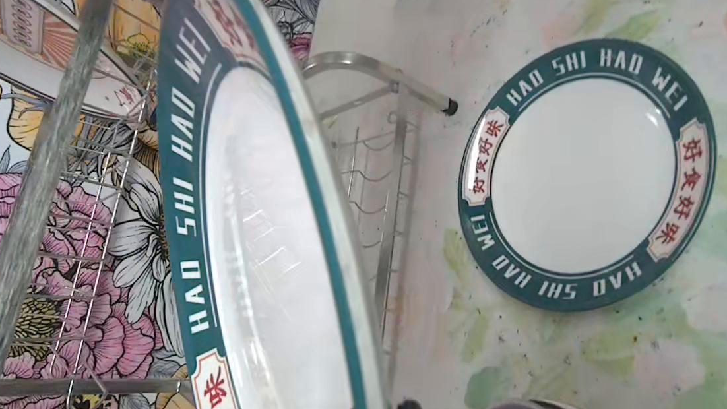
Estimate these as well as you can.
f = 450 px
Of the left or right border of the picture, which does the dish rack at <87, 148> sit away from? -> right
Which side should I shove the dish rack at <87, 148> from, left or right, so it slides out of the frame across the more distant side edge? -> left
